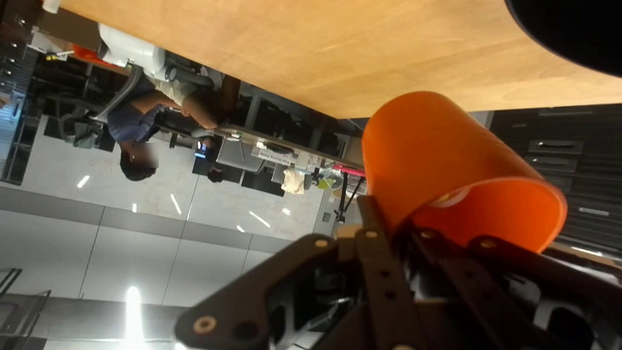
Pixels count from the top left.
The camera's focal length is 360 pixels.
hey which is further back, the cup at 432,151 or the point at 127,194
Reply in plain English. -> It's the point at 127,194.
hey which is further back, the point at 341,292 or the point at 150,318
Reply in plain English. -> It's the point at 150,318.
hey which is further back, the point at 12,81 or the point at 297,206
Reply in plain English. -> It's the point at 297,206.
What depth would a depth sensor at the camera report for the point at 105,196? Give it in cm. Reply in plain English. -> That's 485 centimeters.
